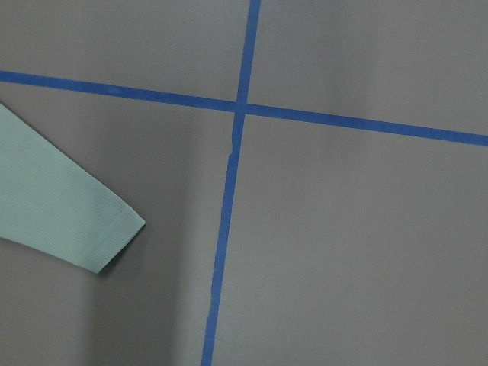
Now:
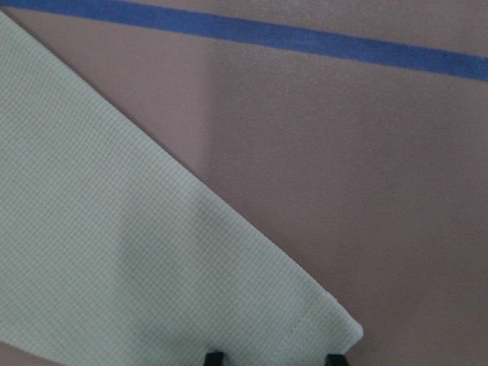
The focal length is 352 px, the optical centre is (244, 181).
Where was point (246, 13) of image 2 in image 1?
[96, 79]
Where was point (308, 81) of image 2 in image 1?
[126, 110]
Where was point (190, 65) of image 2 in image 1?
[71, 104]
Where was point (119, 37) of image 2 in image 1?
[37, 92]
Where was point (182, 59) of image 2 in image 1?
[68, 102]
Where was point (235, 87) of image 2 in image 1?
[93, 114]
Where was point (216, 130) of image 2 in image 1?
[85, 134]
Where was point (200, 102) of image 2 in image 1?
[77, 121]
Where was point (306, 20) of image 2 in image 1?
[124, 82]
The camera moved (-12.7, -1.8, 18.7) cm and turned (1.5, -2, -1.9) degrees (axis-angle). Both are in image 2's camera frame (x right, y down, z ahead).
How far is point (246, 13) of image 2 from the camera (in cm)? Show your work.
In image 1: (96, 79)
Lens distortion: small
With the camera's turn undone = (96, 79) rotated by (-1.5, 2, 1.9) degrees = (114, 86)
Parallax in x = 114 - 246 = -132 px
Pixels from centre = 114 - 244 = -130 px
Depth = (focal length * move right - pixels from centre * move ahead) / parallax = (352 * (-12.7) - (-130) * 18.7) / (-132) = (-4470.4 - (-2431)) / (-132) = -2039.4 / (-132) = 15.5 cm
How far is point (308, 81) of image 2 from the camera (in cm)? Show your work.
In image 1: (126, 110)
Lens distortion: small
With the camera's turn undone = (126, 110) rotated by (-1.5, 2, 1.9) degrees = (142, 117)
Parallax in x = 142 - 308 = -166 px
Pixels from centre = 142 - 244 = -102 px
Depth = (focal length * move right - pixels from centre * move ahead) / parallax = (352 * (-12.7) - (-102) * 18.7) / (-166) = (-4470.4 - (-1907.4)) / (-166) = -2563 / (-166) = 15.4 cm
